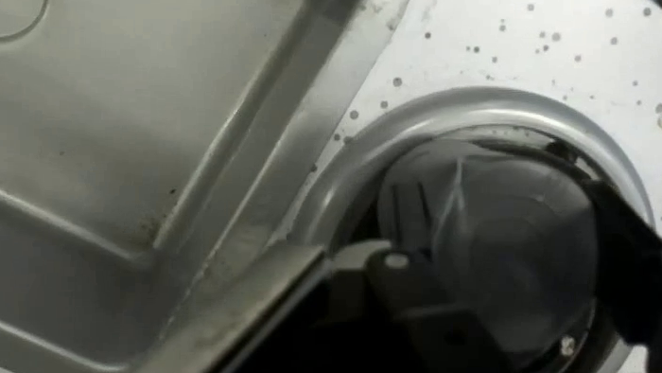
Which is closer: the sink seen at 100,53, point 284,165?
point 284,165

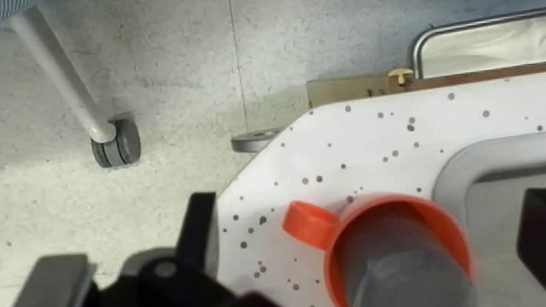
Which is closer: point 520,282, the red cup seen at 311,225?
the red cup seen at 311,225

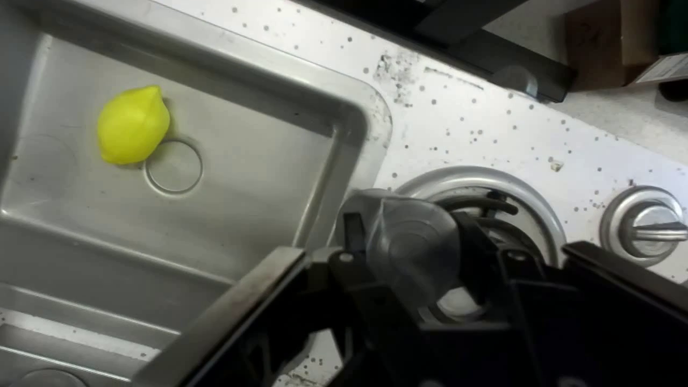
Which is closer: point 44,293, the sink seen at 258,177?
point 44,293

